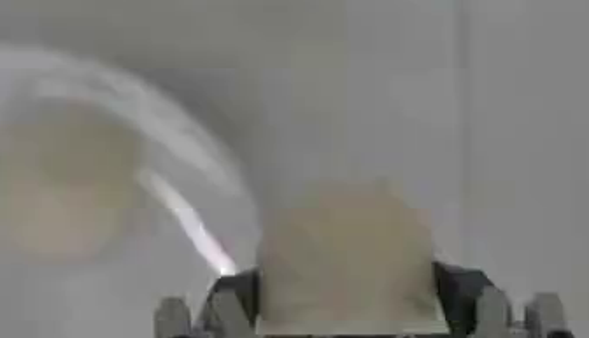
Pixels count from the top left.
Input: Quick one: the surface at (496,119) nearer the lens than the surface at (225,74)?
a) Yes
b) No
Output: b
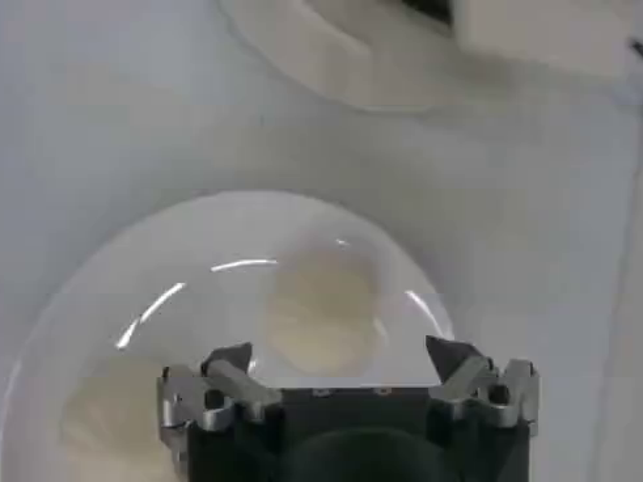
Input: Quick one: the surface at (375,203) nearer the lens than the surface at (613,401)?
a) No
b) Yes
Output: b
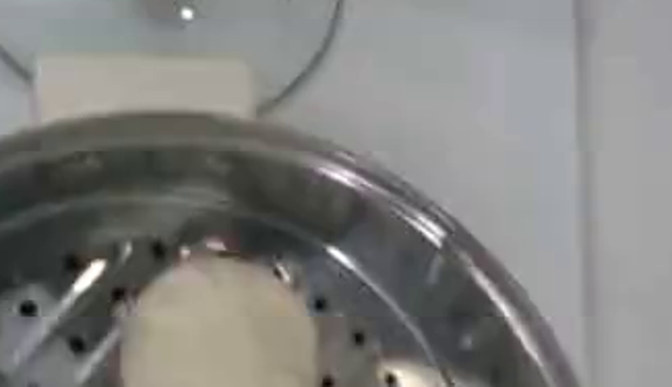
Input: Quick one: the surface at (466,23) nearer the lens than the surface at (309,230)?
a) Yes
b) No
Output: b
